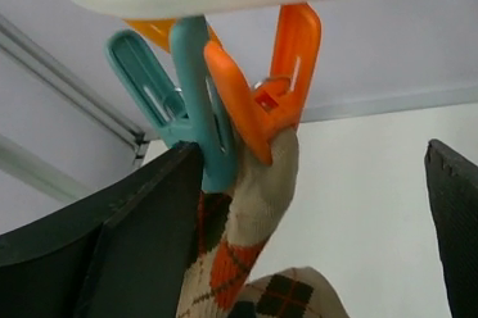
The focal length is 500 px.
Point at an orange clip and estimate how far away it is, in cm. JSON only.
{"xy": [264, 109], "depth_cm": 15.2}
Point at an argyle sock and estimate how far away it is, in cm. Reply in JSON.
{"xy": [238, 221], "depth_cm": 17.2}
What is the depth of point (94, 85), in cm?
80.5
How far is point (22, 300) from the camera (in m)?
0.061
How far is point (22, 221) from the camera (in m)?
0.706
